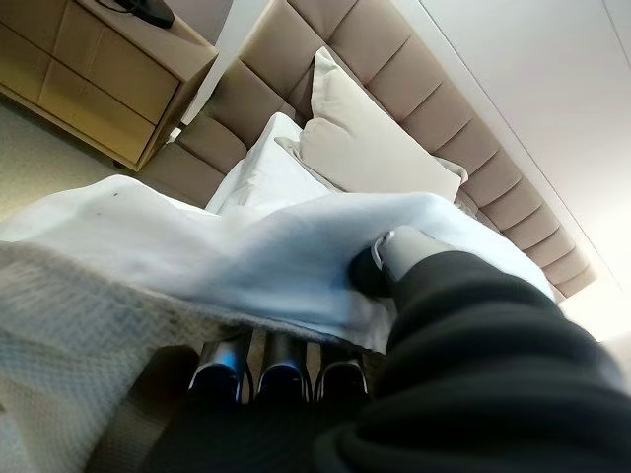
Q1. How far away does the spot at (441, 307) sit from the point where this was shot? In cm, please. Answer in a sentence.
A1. From the viewpoint of this photo, the spot at (441, 307) is 6.1 cm away.

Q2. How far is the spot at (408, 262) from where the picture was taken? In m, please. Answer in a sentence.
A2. The spot at (408, 262) sits 0.084 m from the camera.

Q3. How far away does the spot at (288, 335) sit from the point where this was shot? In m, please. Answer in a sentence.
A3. Relative to the camera, the spot at (288, 335) sits at a depth of 0.102 m.

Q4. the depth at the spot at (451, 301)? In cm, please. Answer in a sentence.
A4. From where the picture was taken, the spot at (451, 301) is about 6.0 cm away.

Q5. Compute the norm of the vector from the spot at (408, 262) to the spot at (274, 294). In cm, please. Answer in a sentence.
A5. The distance from the spot at (408, 262) to the spot at (274, 294) is 4.3 cm.

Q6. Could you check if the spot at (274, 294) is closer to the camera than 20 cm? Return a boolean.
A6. true

